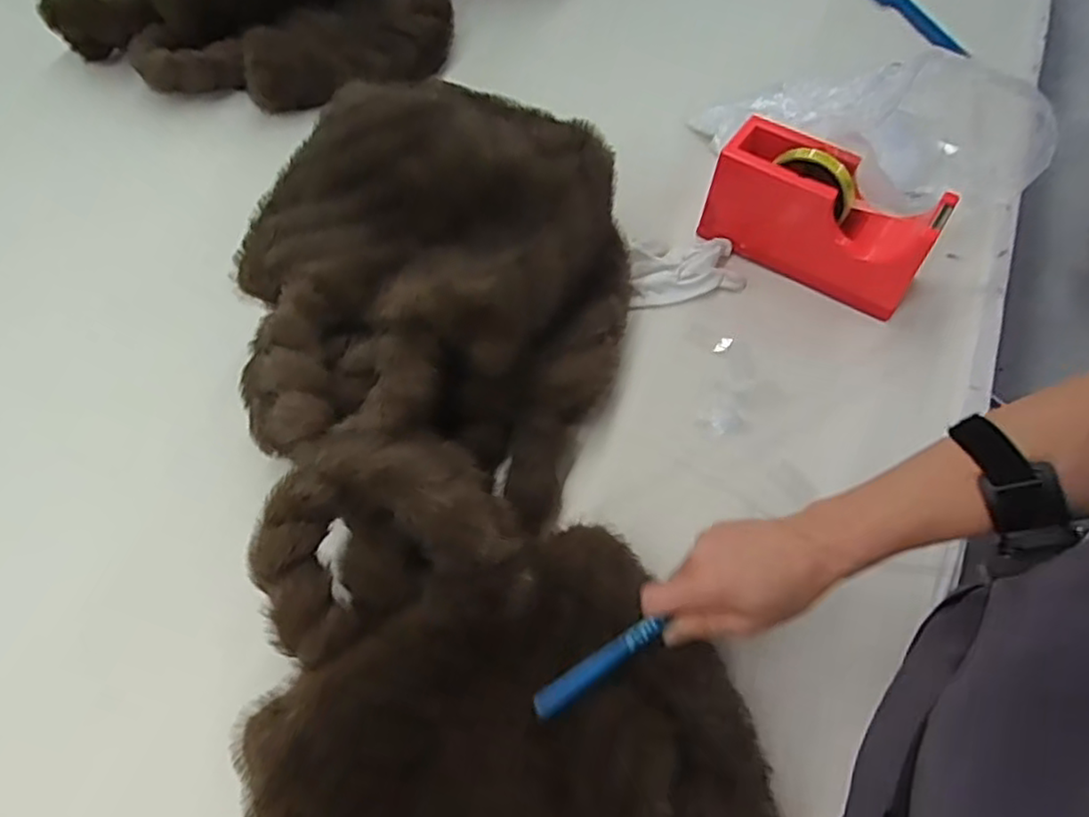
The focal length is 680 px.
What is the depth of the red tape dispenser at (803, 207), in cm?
64.0
